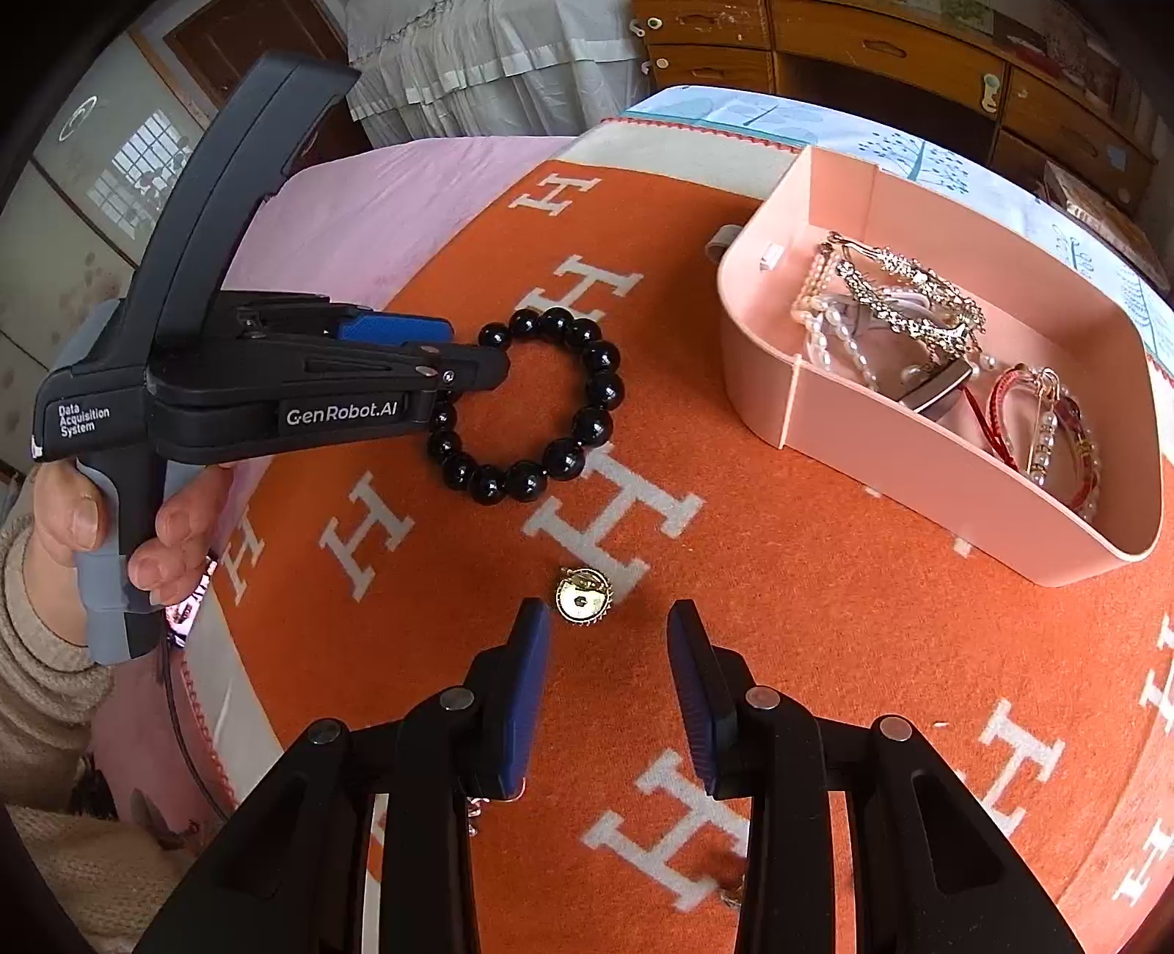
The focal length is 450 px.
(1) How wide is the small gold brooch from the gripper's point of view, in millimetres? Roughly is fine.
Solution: 19mm
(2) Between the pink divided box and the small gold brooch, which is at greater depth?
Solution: The small gold brooch
